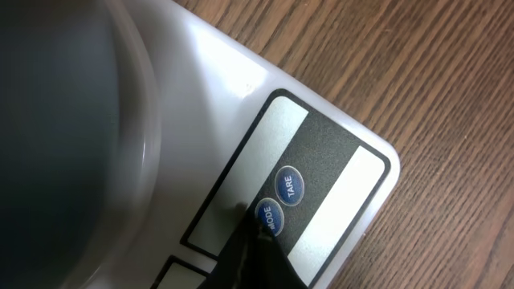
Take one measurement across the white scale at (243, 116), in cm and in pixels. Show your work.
Physical span ≈ 9.6 cm
Edge pixels: (142, 147), (393, 185)
Span in the image = √((393 - 142)² + (185 - 147)²) = 254 px
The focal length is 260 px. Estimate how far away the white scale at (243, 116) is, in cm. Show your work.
Distance from the camera = focal length · physical span / span in the image = 260 · 9.6 / 254 = 9.8 cm
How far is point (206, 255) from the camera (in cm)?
9.9
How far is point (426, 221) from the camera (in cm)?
11.9
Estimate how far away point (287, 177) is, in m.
0.098
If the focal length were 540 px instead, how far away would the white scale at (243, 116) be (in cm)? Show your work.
Distance from the camera = focal length · physical span / span in the image = 540 · 9.6 / 254 = 20.4 cm
